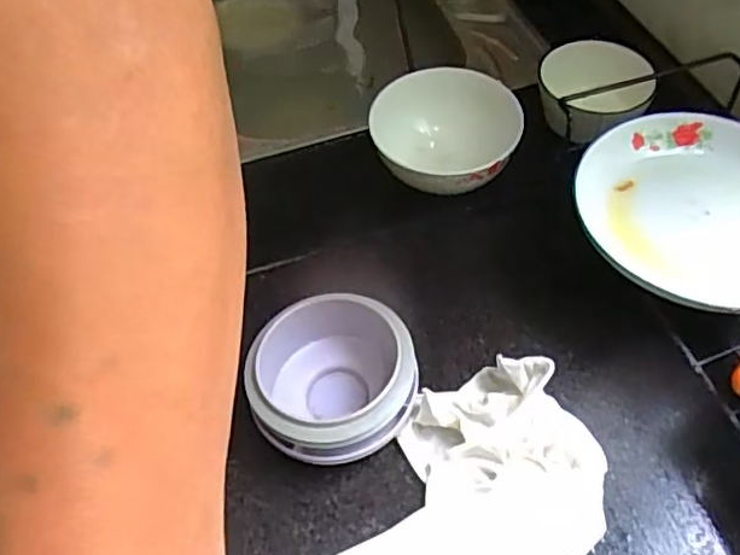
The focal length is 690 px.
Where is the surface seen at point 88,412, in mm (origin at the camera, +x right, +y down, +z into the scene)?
(-60, 28, 155)

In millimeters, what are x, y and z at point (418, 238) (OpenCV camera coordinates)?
(43, -35, 609)

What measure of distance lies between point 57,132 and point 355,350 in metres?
0.399

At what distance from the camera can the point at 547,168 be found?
1.923 feet

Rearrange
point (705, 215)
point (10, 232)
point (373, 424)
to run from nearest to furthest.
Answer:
point (10, 232) < point (373, 424) < point (705, 215)

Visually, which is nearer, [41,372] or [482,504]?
[41,372]

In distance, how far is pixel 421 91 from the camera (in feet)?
2.079

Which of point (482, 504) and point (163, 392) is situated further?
point (482, 504)

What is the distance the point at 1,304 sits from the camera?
15.4cm

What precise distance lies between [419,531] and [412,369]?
0.102 meters

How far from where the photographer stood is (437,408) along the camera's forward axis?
1.579 feet

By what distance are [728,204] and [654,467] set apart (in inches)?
8.09

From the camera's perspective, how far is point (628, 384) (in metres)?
0.509

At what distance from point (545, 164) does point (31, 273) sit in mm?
501

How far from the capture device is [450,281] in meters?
0.626

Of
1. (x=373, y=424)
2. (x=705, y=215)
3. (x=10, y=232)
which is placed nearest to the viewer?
(x=10, y=232)

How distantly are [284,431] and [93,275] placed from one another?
1.037 feet

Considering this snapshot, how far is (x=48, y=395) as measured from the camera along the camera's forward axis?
0.507 feet

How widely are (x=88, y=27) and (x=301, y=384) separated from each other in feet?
1.302

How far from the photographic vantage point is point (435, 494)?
47.0 centimetres

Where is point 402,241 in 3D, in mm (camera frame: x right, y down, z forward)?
(29, -32, 609)

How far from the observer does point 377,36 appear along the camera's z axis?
905 mm

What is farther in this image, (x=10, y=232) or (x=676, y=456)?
(x=676, y=456)
